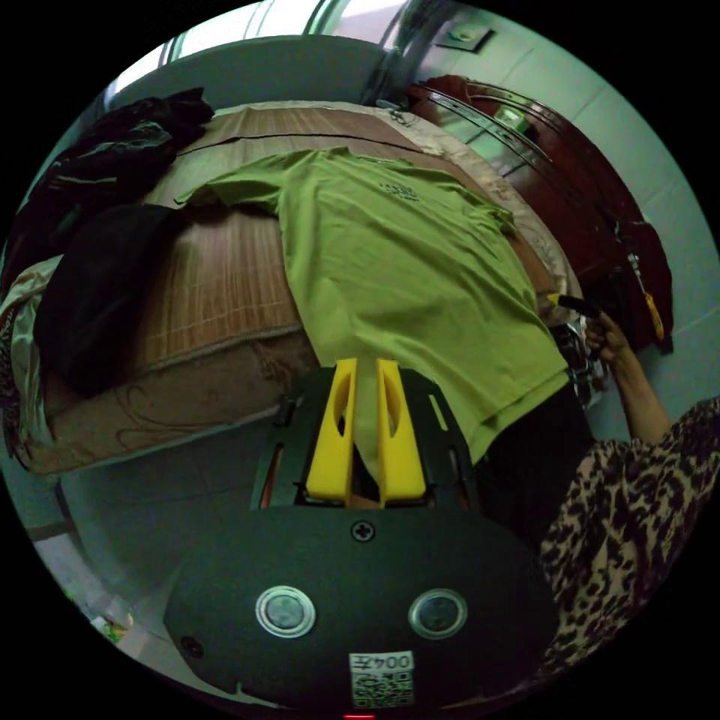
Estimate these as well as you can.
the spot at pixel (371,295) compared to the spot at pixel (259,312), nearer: The spot at pixel (259,312)
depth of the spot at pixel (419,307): 15.6 inches
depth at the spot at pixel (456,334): 16.4 inches
